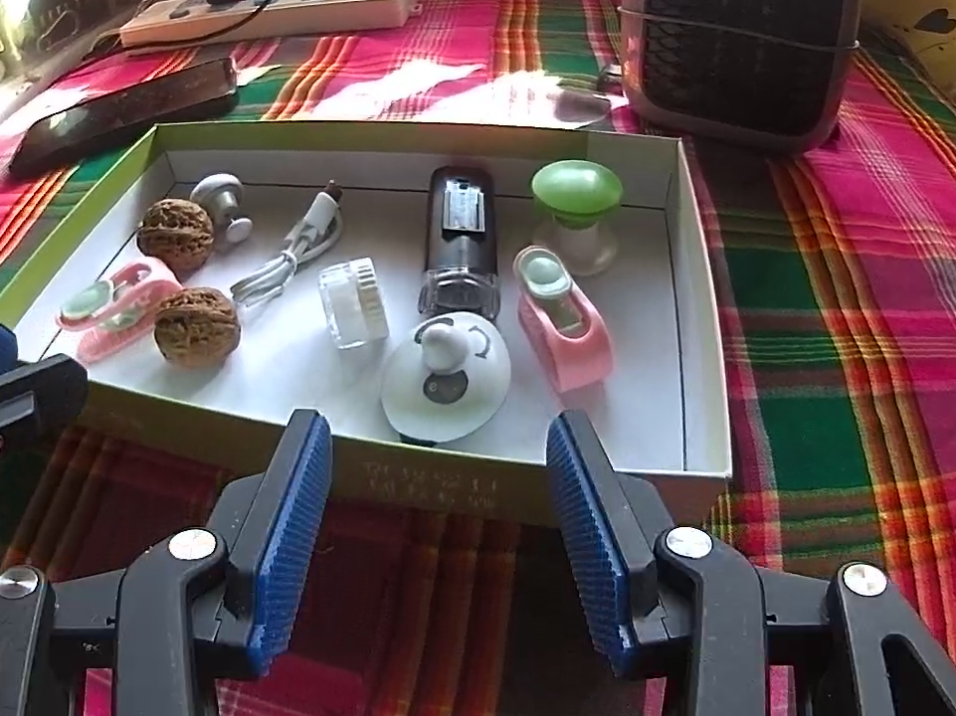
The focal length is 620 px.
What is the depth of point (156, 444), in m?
0.18
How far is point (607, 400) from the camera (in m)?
0.18
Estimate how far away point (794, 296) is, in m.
0.21
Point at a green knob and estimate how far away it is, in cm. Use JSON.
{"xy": [578, 195], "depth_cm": 20.8}
